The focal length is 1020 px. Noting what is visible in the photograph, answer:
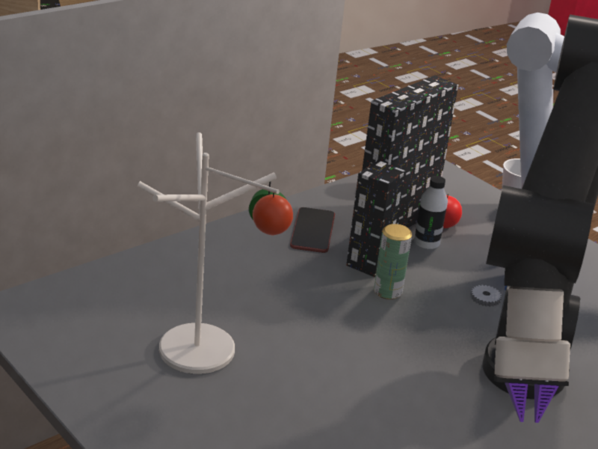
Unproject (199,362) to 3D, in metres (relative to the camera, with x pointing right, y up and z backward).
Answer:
(-0.160, -0.222, -1.648)

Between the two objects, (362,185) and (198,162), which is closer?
(198,162)

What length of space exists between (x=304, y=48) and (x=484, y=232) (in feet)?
2.297

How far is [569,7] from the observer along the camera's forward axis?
4.958 m

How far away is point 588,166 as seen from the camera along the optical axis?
133.5 centimetres

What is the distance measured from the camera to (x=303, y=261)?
195.8 centimetres

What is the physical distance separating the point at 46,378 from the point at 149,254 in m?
0.395

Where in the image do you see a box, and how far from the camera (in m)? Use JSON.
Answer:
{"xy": [412, 136], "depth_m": 1.962}

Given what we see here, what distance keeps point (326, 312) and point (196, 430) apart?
38.4 cm

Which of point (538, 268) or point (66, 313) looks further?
point (66, 313)

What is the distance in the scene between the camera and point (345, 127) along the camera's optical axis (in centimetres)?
423.2

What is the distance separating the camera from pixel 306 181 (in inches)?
107.57

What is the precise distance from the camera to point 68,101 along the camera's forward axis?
2129 millimetres

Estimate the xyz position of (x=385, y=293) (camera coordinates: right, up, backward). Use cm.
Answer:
(15.7, -12.6, -186.3)

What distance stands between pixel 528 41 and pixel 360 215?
1.437 ft

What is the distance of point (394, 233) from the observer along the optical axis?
1814 mm

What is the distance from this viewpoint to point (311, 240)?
2011mm

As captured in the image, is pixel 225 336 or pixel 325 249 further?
pixel 325 249

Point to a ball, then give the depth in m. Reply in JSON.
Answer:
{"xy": [273, 215], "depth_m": 1.407}
